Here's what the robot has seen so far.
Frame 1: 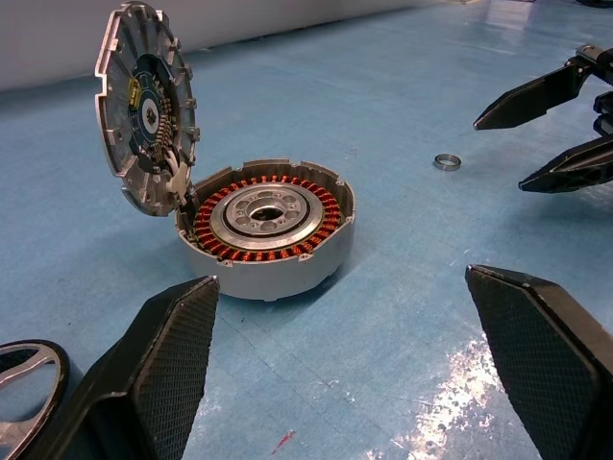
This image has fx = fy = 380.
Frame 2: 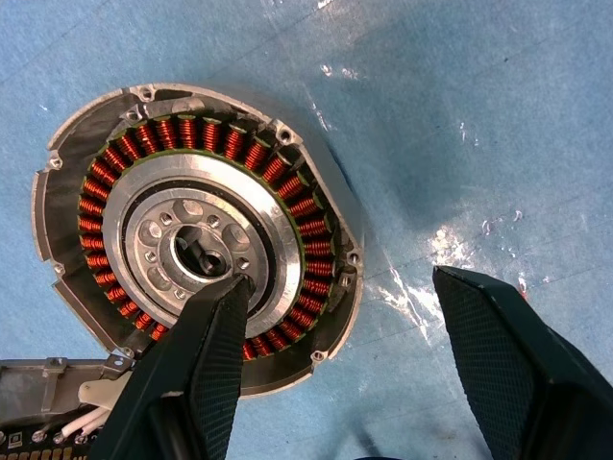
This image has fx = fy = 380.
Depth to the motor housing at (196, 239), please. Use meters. 0.113 meters from the camera.
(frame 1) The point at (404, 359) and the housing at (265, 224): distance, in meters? Approximately 0.099 meters.
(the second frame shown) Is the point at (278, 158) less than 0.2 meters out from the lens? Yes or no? yes
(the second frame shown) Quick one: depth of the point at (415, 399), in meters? 0.153 meters.
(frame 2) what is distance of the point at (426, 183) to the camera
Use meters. Maybe 0.117 meters.
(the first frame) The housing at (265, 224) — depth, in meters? 0.205 meters from the camera.
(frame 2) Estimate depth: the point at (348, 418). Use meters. About 0.164 meters from the camera.
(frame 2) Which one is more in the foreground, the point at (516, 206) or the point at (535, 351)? The closer one is the point at (535, 351).
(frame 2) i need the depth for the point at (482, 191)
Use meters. I'd estimate 0.114 meters.
